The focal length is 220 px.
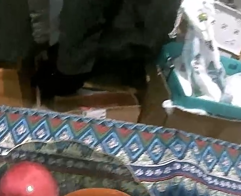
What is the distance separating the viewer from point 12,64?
705mm

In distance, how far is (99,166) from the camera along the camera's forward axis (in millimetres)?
273

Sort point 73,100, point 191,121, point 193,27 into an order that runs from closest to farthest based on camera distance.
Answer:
point 193,27, point 191,121, point 73,100

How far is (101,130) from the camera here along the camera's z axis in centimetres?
34.1

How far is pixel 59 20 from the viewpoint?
1.622ft

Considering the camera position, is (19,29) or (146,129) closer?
(146,129)

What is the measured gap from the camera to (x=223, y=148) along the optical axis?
0.356 m

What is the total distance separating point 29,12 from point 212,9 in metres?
0.504

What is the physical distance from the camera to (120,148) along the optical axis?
1.073 ft

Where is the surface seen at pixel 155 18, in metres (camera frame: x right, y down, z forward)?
(0.094, -0.214, 0.560)

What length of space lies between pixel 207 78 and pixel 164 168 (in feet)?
1.229

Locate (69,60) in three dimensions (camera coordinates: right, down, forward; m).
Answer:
(-0.121, -0.095, 0.531)

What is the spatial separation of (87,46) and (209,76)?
33.7cm

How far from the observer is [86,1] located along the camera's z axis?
17.89 inches

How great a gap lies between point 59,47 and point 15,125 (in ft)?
0.842

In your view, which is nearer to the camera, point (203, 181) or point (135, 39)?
point (203, 181)

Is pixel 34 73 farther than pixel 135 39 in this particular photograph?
Yes

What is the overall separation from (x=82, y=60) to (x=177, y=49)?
0.303 m

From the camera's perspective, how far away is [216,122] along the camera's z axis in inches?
22.15

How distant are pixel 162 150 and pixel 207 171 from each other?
0.083m

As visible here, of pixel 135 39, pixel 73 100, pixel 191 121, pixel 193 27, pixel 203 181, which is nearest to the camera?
pixel 203 181

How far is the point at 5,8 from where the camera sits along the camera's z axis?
48.9 centimetres

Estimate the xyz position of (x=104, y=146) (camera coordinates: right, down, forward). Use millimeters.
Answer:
(-24, 72, 324)
